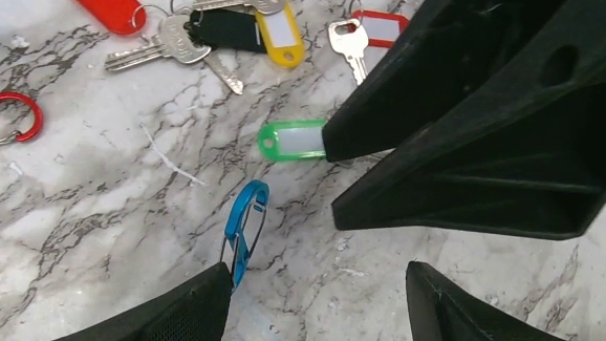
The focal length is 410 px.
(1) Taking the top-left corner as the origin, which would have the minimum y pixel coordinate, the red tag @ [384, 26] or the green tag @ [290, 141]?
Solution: The red tag.
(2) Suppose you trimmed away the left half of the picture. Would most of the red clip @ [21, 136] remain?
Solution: No.
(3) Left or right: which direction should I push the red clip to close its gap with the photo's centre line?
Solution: Right.
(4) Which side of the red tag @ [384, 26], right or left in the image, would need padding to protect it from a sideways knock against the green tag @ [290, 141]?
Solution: Left.
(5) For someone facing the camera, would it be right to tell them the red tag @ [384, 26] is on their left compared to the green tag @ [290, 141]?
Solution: Yes.
